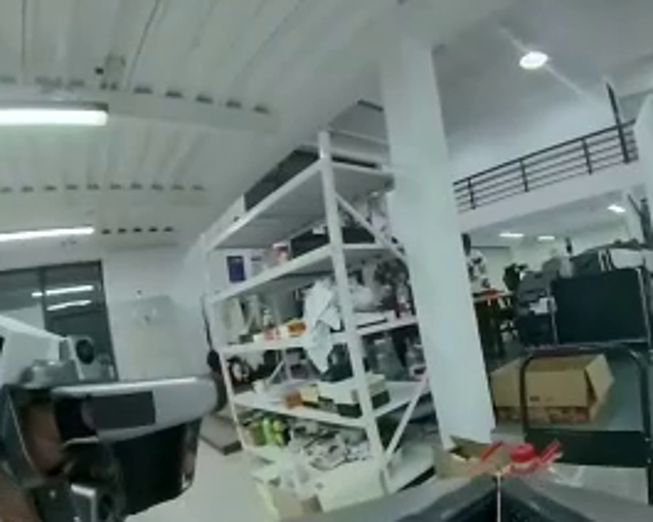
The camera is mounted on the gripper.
The camera sees the surface at <380, 70> at a depth of 2.3 m.
The surface at <439, 215> appears at a camera distance of 2.0 m.
The surface at <491, 131> has a depth from the camera of 8.1 m.
Relative to the camera, the surface at <400, 30> sits at a depth of 2.1 m.
Between the surface at <351, 87> and the surface at <183, 193>, the object deeper in the scene is the surface at <183, 193>.
The segment joining the surface at <351, 87> and the surface at <444, 77> has a length of 5.4 m.
In this image, the depth of the surface at <444, 77> is roughly 7.0 m.
A straight line from the surface at <439, 215> to the surface at <491, 131> would be 7.4 m long.
